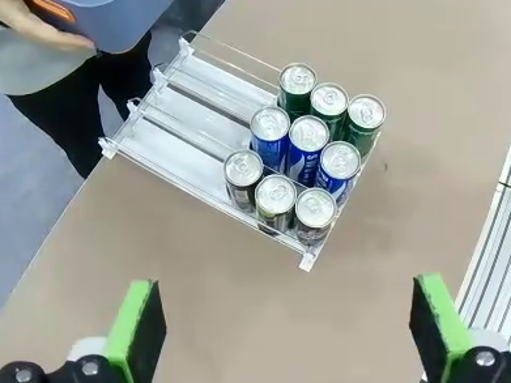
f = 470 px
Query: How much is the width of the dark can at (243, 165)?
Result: ~4.3 cm
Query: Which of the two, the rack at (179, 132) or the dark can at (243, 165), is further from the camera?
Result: the rack
